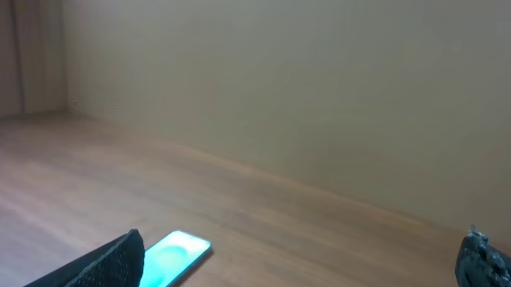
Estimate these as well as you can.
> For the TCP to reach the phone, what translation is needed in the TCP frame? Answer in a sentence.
To touch the phone, the robot must shift its gripper 16.8 centimetres left, 25.8 centimetres down and 25.3 centimetres forward.
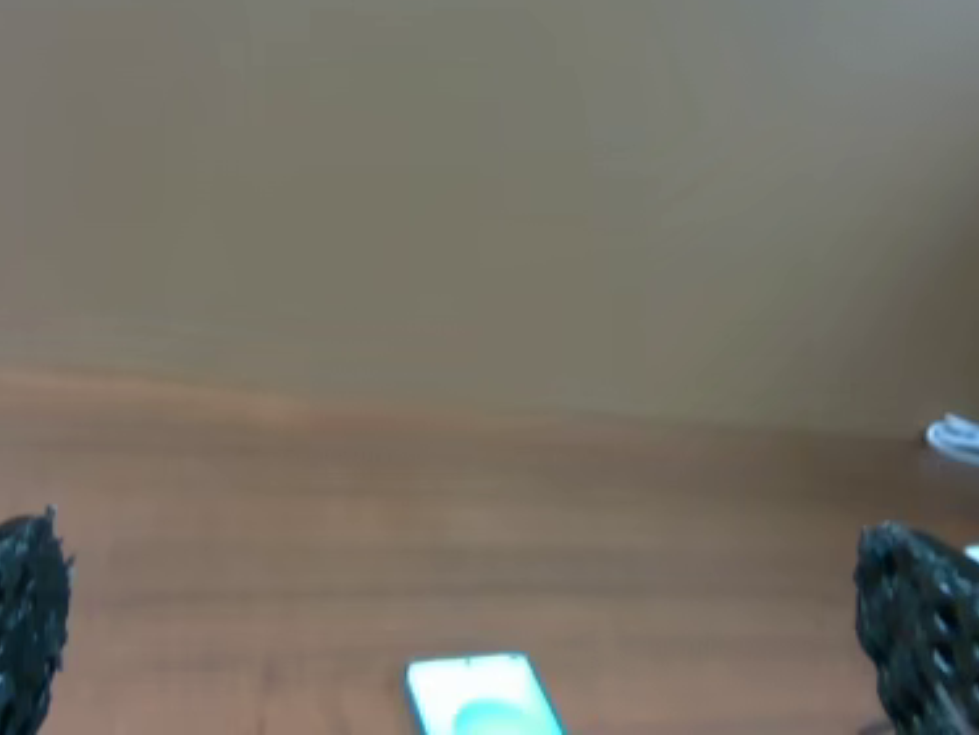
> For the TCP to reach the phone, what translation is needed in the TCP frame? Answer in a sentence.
To touch the phone, the robot must shift its gripper 0.1 centimetres right, 30.1 centimetres down and 20.9 centimetres forward.
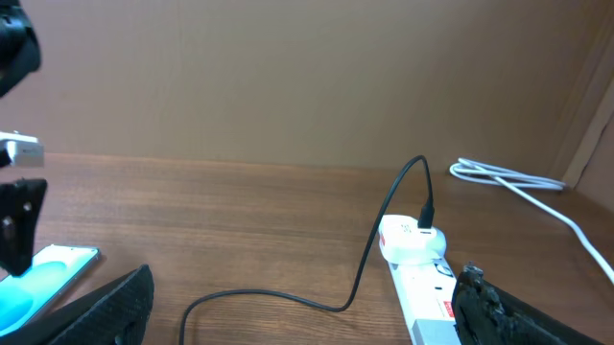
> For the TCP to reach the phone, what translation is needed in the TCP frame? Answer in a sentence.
To touch the phone, the robot must shift its gripper 27.1 centimetres left, 16.4 centimetres down and 15.5 centimetres forward.
